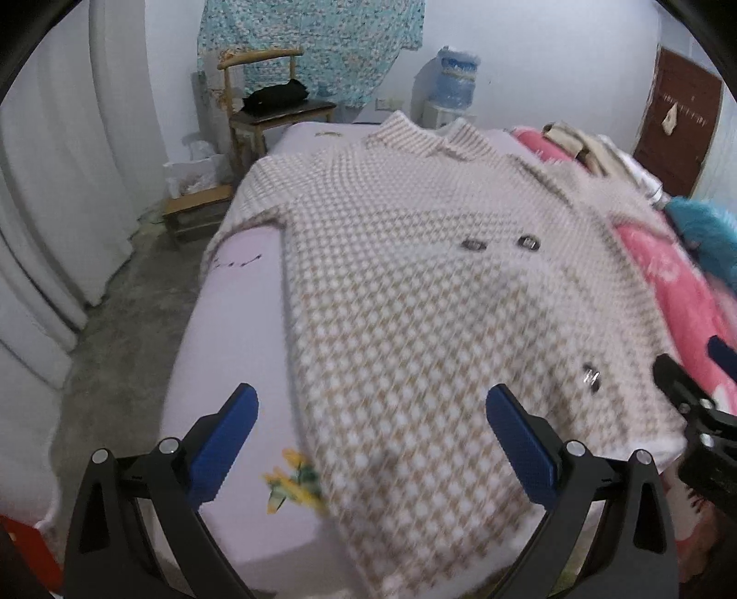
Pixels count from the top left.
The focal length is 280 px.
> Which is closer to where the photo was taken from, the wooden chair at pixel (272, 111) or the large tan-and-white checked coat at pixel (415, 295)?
The large tan-and-white checked coat
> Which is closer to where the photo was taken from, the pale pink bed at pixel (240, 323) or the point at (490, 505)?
The point at (490, 505)
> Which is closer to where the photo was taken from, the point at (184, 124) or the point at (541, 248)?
The point at (541, 248)
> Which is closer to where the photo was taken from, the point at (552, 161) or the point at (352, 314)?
The point at (352, 314)
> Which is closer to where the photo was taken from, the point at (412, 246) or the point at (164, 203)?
The point at (412, 246)
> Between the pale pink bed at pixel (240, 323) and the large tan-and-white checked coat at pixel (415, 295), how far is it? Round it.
6 inches
